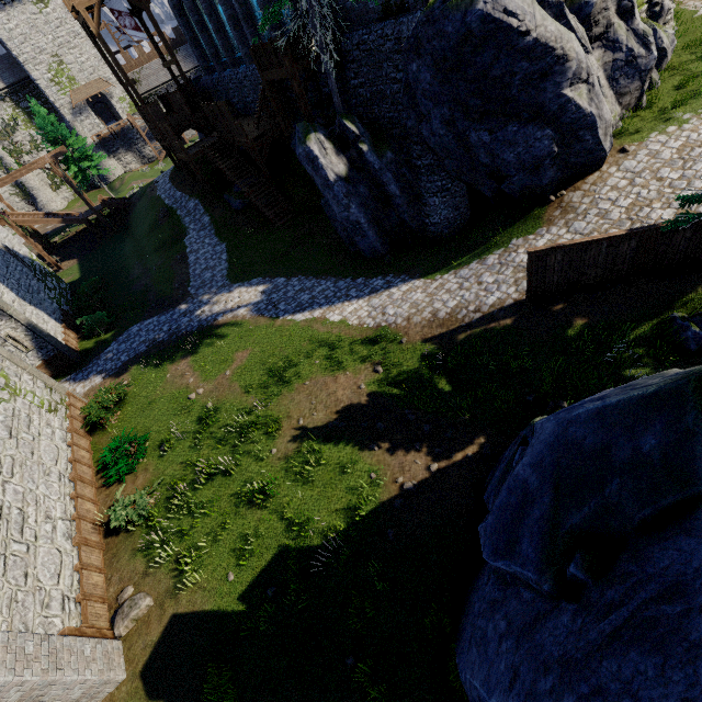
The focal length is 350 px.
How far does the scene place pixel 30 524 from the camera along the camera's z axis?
1055 cm

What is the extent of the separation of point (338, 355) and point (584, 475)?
34.0 ft

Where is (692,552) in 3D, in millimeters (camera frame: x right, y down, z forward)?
(3379, 1990, 3471)

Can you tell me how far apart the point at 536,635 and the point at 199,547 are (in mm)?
9681

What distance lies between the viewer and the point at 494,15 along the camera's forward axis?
31.3ft

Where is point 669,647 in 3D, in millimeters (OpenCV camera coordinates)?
(2697, 2511, 2971)

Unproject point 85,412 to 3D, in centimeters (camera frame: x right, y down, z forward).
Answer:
(-1204, 280, 1588)

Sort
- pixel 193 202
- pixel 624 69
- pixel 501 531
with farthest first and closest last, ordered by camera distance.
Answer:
1. pixel 193 202
2. pixel 624 69
3. pixel 501 531

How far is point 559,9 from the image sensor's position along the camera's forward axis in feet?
35.7

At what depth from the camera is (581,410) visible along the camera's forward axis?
5660mm

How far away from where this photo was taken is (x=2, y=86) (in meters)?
45.0

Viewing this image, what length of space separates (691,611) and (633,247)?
9.84 meters

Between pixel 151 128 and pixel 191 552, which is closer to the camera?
pixel 191 552

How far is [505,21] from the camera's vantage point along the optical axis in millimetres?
9609

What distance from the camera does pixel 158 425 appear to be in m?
15.4

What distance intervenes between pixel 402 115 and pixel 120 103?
55.4m

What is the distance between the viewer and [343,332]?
1533cm

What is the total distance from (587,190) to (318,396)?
12.3 meters

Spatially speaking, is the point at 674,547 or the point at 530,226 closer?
the point at 674,547

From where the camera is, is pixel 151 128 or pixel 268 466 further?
pixel 151 128

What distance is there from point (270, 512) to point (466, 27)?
49.7 ft

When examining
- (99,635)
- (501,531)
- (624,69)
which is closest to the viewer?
(501,531)

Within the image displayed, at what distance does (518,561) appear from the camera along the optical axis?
575 cm
